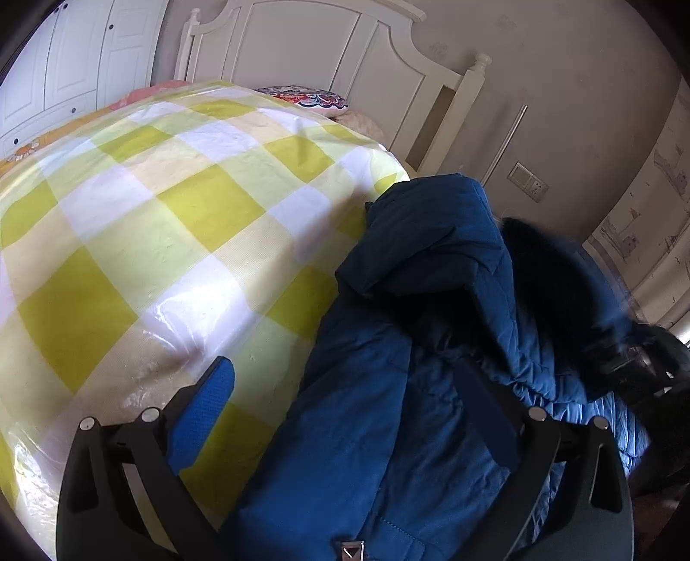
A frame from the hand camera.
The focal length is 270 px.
### Can you see the patterned pillow? True or false?
true

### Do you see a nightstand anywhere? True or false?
false

